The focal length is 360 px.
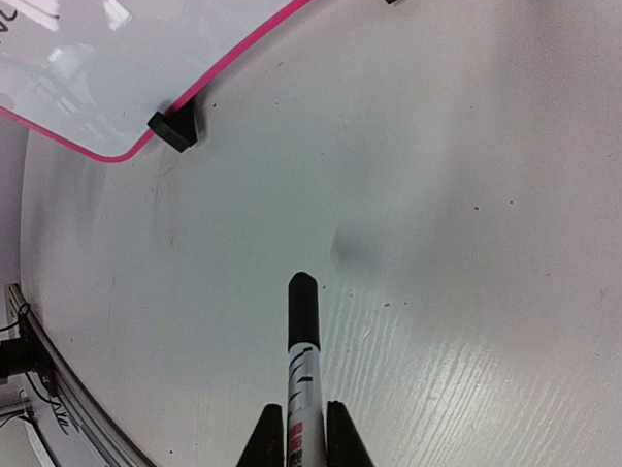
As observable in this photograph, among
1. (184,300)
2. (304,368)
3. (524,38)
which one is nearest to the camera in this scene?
(304,368)

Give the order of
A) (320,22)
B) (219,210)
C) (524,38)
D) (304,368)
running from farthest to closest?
(219,210) > (320,22) > (524,38) > (304,368)

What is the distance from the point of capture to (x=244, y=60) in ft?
0.681

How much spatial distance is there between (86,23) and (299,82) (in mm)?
127

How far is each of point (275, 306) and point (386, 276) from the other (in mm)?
69

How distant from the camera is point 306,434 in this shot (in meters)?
0.080

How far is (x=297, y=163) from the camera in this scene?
189 mm

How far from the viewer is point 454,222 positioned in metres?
0.147

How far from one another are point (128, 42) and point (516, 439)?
0.286m

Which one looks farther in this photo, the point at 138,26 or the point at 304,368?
the point at 138,26

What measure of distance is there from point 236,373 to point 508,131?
0.685ft

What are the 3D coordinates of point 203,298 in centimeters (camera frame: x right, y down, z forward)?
(-7.3, 4.4, 23.2)

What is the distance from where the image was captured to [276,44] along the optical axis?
0.194 m

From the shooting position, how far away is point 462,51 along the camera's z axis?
139mm

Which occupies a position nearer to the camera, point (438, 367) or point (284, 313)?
point (438, 367)

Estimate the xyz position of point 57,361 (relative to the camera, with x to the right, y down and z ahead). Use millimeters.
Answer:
(-388, 194, 424)

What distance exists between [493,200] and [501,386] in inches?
3.27

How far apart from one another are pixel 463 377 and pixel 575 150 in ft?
0.365

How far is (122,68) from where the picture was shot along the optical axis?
175 millimetres

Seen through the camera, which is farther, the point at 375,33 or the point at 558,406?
the point at 375,33

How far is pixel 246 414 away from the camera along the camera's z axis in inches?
8.53

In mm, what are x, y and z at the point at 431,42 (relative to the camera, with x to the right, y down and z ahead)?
(58, -91, 147)

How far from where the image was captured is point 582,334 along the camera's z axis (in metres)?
0.116
